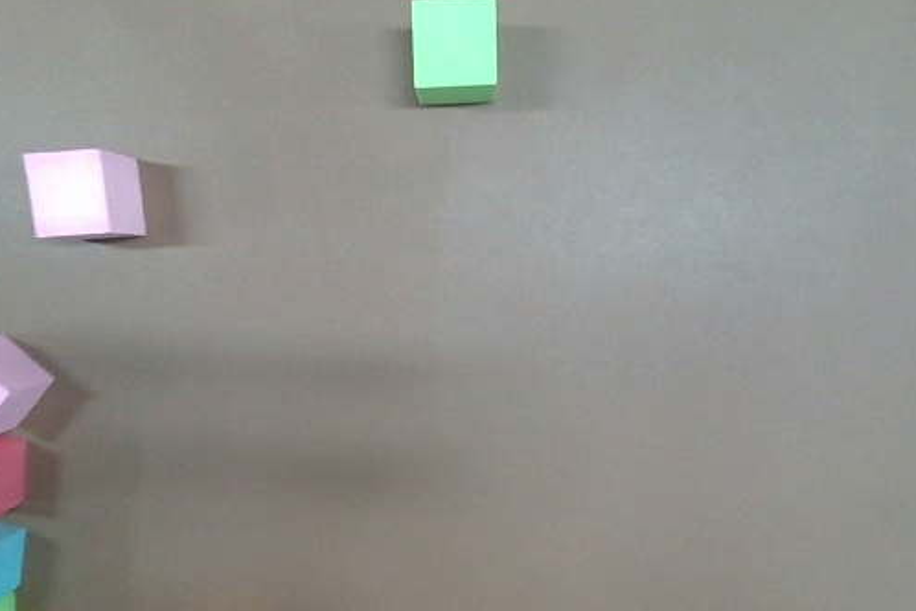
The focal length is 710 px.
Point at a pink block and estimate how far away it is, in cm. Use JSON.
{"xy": [83, 192], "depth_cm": 53.6}
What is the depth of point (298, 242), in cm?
58.9
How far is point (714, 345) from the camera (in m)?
0.58
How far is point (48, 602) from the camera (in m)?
0.66
